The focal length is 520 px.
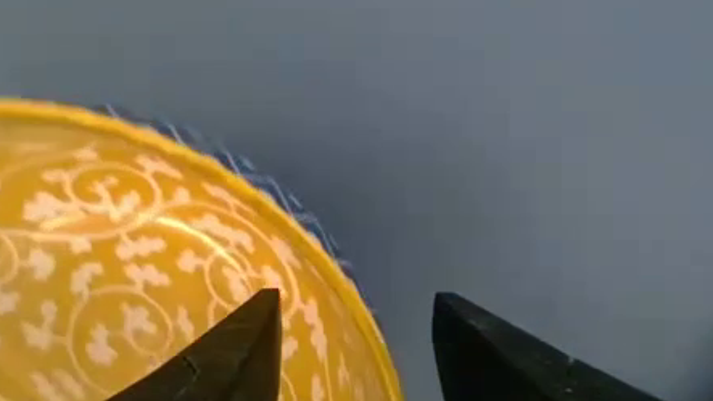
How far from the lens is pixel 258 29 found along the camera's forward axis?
12.7 cm

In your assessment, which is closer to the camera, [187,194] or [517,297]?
[187,194]

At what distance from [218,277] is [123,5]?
0.231ft

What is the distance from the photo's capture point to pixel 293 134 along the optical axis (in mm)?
133

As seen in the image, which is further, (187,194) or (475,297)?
(475,297)

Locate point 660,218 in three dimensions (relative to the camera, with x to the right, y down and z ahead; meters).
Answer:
(0.082, 0.005, 0.147)

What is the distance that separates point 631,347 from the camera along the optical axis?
152mm

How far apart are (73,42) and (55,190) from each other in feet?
0.14

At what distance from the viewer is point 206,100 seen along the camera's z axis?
12.9cm

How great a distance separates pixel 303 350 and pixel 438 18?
0.282 feet

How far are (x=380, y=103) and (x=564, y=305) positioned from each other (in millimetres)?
76

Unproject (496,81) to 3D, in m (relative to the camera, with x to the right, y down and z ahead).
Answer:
(0.035, -0.030, 0.135)

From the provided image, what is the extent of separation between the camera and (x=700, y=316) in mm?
153

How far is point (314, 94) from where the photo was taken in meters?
0.13

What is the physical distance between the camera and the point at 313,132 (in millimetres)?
133

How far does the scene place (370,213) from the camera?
13.9 centimetres

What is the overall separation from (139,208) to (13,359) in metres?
0.05

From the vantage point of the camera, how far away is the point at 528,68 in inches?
5.32

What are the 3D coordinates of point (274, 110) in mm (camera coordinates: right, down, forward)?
(-21, -23, 131)

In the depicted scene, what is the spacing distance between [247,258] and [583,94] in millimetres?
94
